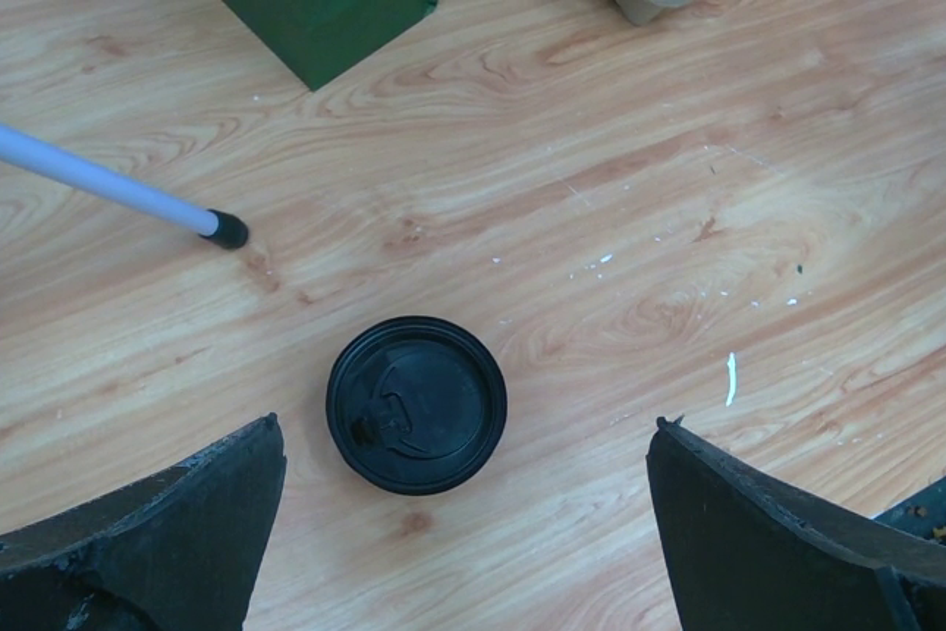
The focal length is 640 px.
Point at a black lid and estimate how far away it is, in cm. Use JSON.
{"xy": [415, 388], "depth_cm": 34.0}
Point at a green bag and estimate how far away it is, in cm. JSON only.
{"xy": [320, 33], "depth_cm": 36.5}
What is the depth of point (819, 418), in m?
0.389
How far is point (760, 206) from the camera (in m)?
0.425
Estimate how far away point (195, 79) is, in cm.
39.7
